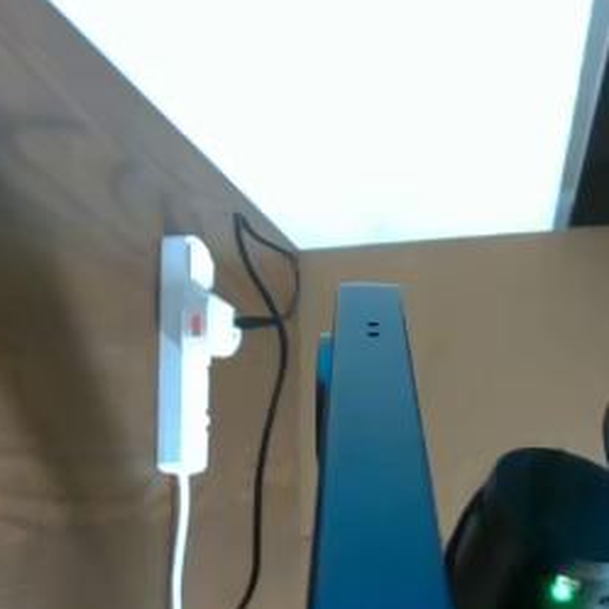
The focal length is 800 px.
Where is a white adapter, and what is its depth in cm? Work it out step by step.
Position in the image: (201, 336)
Opposite edges: (196, 473), (200, 243)
Size in pixels = sqrt((200 - 196)**2 + (473 - 243)**2) = 230 px
Actual size ~ 20.4 cm
Depth = focal length * actual size / size in pixels = 800 * 20.4 / 230 = 71.0 cm
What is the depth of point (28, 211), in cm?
50.1
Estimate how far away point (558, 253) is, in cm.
102.1
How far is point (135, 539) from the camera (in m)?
0.64
